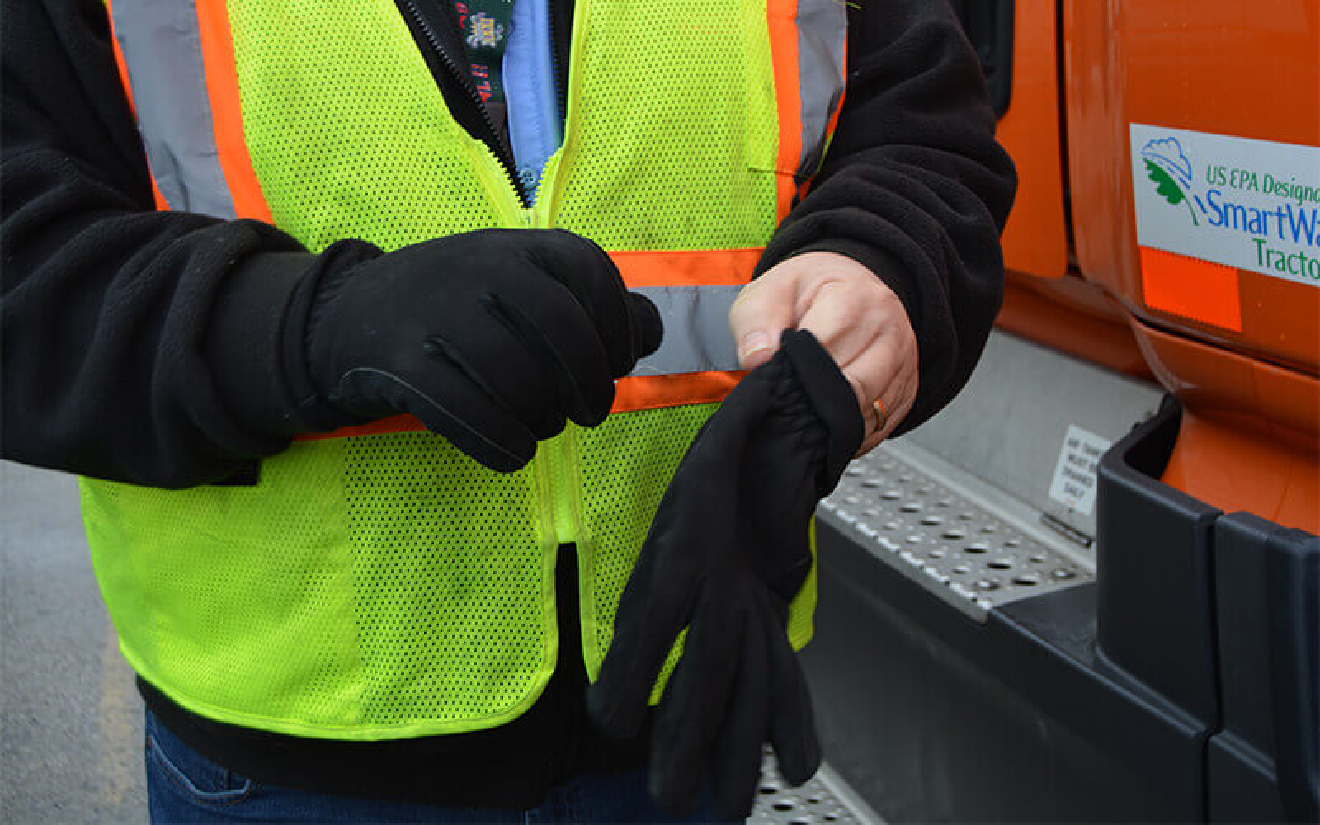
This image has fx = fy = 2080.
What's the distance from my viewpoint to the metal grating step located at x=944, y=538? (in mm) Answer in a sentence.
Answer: I'd say 1946 millimetres.
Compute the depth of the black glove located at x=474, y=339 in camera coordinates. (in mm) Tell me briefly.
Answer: Roughly 975 millimetres.
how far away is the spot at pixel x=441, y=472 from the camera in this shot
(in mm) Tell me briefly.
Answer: 1121 millimetres.
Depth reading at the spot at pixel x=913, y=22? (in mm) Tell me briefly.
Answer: 1225 millimetres from the camera.
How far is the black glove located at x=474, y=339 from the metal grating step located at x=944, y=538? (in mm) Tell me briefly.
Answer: About 1045 millimetres.
